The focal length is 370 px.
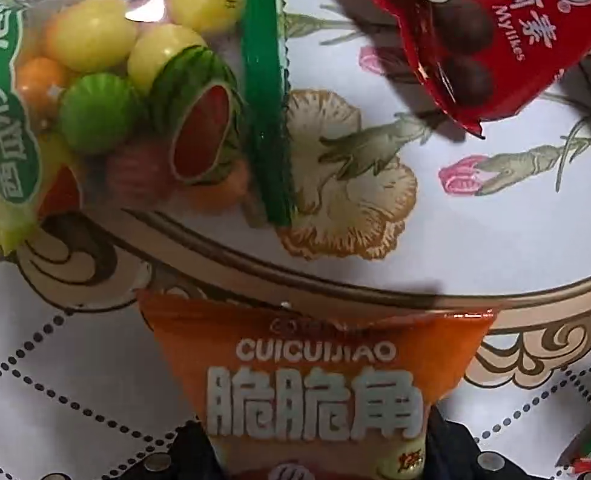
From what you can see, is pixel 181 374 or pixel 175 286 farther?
pixel 175 286

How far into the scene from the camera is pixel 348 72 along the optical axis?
10.2 cm

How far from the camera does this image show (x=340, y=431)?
7.9 centimetres

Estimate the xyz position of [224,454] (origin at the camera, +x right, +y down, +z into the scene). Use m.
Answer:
(-0.018, 0.052, 0.079)

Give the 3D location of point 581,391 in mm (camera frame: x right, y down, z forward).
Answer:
(134, 67, 125)

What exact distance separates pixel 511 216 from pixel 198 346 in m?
0.105

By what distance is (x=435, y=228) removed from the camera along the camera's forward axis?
111 mm

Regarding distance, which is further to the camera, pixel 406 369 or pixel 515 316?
pixel 515 316

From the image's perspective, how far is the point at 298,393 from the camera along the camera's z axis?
8.1 centimetres

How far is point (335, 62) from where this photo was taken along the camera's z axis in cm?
10.1

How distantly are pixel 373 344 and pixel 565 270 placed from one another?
92 mm

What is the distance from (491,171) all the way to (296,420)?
0.096 meters

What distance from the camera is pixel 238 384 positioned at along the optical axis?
0.081 meters

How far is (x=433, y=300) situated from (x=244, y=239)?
63 mm

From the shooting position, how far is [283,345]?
84 mm

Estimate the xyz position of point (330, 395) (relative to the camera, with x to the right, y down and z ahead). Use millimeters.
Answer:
(8, 36, 81)

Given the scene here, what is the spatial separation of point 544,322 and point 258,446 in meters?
0.115

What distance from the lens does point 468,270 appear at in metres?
0.113

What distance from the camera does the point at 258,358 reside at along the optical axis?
0.083 metres

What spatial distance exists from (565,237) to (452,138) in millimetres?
60
